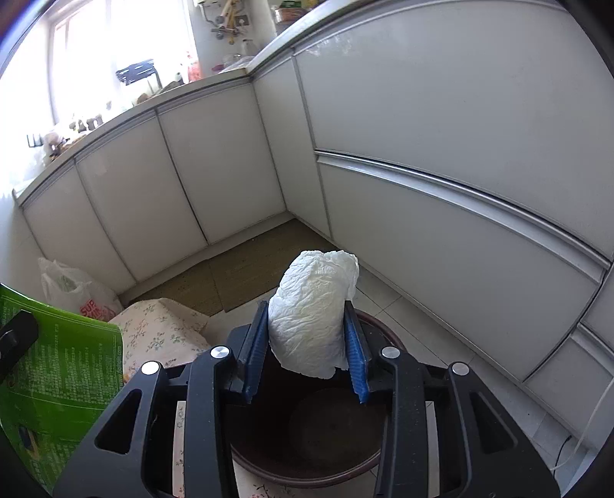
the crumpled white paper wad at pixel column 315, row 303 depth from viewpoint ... 10.1 centimetres
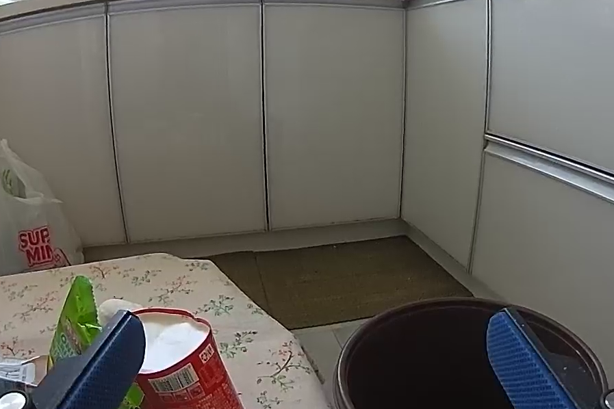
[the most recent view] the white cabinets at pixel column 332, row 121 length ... 61.6 centimetres
